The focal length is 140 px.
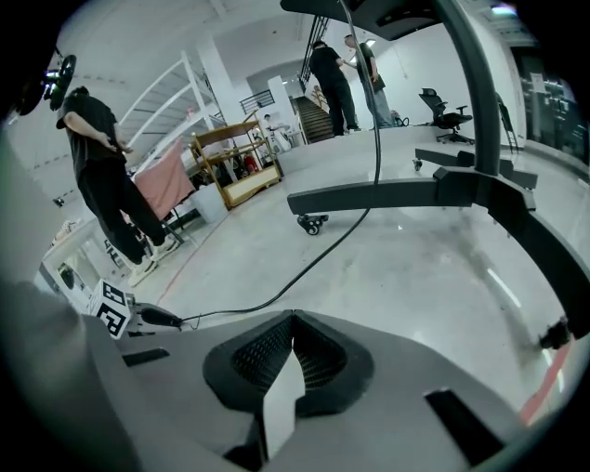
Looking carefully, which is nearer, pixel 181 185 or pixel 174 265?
pixel 174 265

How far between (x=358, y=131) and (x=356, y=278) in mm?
2396

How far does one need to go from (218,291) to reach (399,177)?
0.86m

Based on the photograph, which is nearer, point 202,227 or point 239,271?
point 239,271

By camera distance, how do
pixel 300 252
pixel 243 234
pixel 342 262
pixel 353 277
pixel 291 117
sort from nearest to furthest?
pixel 353 277
pixel 342 262
pixel 300 252
pixel 243 234
pixel 291 117

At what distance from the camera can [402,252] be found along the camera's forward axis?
0.783 feet

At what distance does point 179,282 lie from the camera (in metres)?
0.42

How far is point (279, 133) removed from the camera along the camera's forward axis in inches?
74.38

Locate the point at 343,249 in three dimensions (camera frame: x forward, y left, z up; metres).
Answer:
(0.306, -0.109, -0.030)

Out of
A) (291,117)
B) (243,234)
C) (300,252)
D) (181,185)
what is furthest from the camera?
(291,117)

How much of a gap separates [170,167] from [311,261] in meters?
1.24

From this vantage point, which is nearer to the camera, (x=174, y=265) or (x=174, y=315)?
(x=174, y=315)

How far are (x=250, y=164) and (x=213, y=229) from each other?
116.5cm

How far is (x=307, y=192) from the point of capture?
32.3cm

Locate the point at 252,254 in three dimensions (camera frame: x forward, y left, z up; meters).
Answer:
(0.419, 0.132, -0.056)

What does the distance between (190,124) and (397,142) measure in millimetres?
2791

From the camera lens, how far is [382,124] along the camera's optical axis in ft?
5.65

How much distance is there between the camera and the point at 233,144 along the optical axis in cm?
157.7

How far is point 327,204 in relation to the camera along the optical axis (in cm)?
30.6

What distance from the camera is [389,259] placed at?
0.781ft

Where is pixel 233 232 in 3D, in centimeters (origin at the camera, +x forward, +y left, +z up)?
(64.1, 29.5, 1.7)

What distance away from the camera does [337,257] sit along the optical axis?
0.29 meters

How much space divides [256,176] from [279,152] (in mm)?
1017
